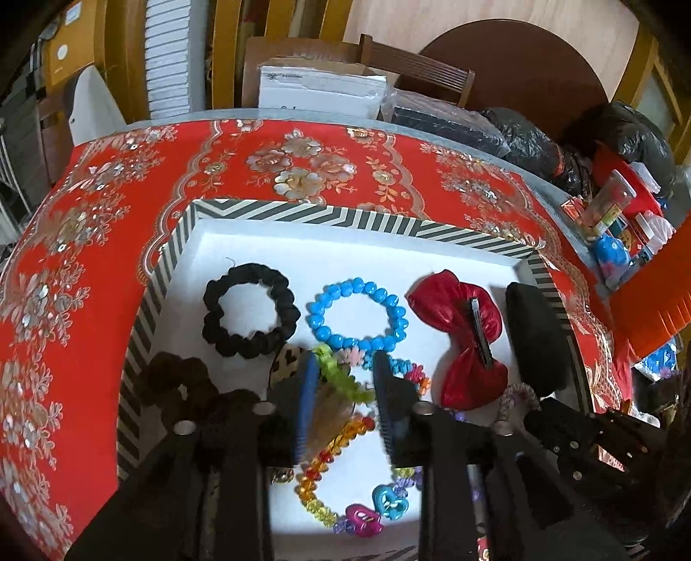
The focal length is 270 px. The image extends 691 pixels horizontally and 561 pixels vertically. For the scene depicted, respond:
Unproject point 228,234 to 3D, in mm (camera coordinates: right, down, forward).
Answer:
(-94, -44, 195)

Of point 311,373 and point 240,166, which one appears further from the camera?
point 240,166

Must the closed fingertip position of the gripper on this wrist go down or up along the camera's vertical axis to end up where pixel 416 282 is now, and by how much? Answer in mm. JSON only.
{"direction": "up", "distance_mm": 41}

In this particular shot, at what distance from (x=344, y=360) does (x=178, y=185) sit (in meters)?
0.25

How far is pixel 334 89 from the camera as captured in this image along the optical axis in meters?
0.41

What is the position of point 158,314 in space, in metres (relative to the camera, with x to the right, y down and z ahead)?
(-0.114, 0.015, 0.132)

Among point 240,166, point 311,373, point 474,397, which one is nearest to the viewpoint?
point 311,373

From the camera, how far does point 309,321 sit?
0.558ft

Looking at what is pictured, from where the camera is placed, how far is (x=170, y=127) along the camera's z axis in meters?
0.28

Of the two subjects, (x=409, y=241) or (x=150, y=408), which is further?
(x=409, y=241)

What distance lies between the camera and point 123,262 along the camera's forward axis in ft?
0.55

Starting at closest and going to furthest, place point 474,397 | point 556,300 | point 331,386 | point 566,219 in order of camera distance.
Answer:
point 331,386, point 474,397, point 556,300, point 566,219

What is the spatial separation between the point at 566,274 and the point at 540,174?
20.93 inches

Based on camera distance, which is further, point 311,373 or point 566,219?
point 566,219

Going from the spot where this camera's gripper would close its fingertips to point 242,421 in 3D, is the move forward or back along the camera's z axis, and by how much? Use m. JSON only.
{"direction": "back", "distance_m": 0.061}

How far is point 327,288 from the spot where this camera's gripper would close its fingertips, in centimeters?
7.1

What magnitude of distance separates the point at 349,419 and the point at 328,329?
0.192 feet

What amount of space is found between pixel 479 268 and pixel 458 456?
0.721 ft

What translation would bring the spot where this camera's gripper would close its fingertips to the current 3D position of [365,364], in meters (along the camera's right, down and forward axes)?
(0.012, 0.012, 0.031)

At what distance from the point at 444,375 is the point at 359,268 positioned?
0.10m

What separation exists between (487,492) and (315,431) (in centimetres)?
9.3

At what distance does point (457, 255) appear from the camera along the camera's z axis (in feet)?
0.77

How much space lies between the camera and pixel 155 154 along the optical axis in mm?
257

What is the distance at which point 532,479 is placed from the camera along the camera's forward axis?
1.69 inches

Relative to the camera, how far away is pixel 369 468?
0.420 feet

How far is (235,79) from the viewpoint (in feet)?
2.08

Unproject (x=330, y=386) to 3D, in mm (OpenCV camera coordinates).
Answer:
(-8, 48, 128)
